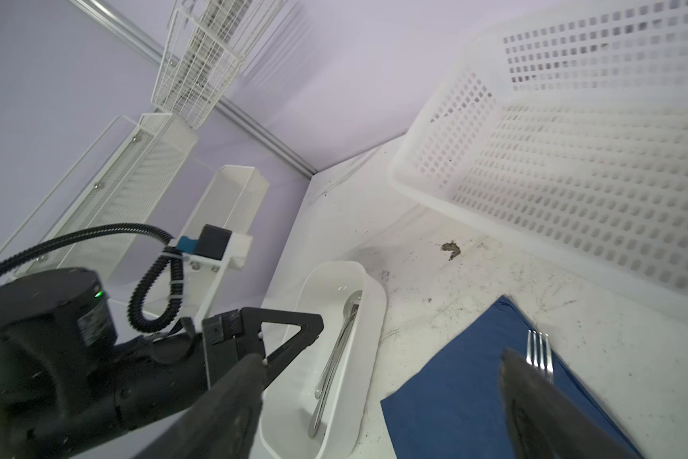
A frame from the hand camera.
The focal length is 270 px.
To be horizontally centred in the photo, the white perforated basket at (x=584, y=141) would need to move left.
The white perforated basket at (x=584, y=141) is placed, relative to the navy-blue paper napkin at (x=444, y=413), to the right in this shot.
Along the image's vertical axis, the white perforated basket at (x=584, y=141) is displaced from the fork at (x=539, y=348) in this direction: up.
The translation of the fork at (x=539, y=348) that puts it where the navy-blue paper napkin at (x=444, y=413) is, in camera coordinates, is 0.086 metres left, 0.079 metres down and 0.029 metres forward.
